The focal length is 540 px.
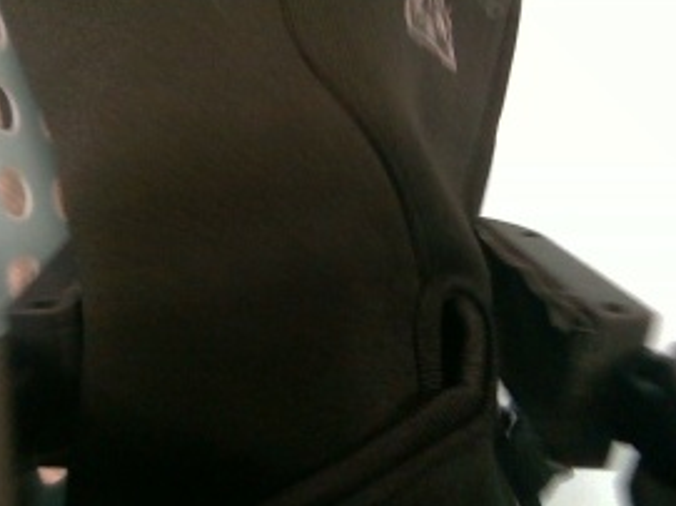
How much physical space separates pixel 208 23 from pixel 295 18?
12mm

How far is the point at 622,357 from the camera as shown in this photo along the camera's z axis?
75 millimetres

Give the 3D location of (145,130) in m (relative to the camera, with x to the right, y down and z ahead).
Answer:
(-0.026, -0.016, 0.070)

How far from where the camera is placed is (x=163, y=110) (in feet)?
0.230

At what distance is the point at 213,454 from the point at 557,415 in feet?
0.156

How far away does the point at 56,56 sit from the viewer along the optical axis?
7.1 cm

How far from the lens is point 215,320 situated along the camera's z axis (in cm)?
7.1

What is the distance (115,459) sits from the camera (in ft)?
0.225

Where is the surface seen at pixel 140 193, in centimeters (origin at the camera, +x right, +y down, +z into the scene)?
(-2.6, -0.8, 6.9)

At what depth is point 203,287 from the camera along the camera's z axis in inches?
2.77

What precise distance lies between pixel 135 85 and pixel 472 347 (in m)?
0.060

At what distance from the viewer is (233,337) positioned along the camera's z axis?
0.234 ft

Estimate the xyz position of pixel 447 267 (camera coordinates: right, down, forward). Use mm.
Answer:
(16, 2, 81)

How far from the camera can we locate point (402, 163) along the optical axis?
3.13 inches

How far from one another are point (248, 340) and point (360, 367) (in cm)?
1.6

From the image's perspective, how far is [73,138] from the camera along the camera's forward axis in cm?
7.0

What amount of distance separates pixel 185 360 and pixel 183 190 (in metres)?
0.022
